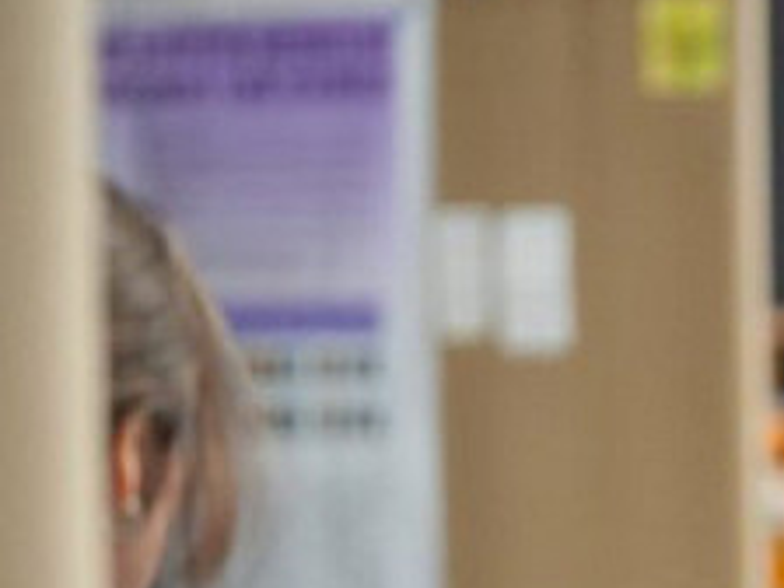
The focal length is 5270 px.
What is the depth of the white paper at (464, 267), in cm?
911.4
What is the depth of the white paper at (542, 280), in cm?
907.1
